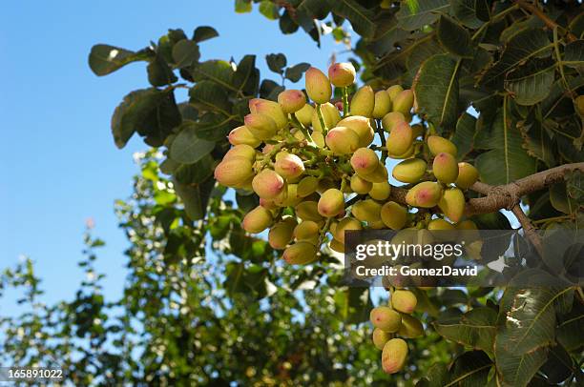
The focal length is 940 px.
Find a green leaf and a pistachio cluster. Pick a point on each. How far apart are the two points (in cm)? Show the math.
Green leaf: at (505, 153), depth ≈ 67.9 cm
Pistachio cluster: at (346, 177), depth ≈ 54.6 cm
Difference across the image ≈ 12.4 cm
Depth difference = 67.9 - 54.6 = 13.3 cm
Straight-line distance = sqrt(difference across the image^2 + depth difference^2) = sqrt(12.4^2 + 13.3^2) = 18.2 cm
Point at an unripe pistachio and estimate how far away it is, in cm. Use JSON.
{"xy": [234, 172], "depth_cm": 53.7}
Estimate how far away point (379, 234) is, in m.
0.571
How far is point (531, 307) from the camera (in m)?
0.552
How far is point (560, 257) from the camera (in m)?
0.577
